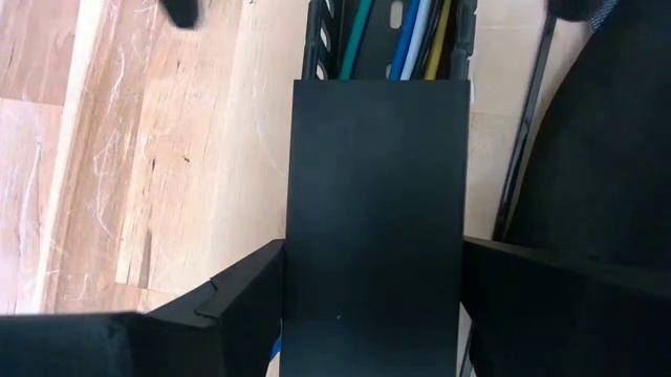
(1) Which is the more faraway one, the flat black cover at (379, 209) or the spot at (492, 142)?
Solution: the spot at (492, 142)
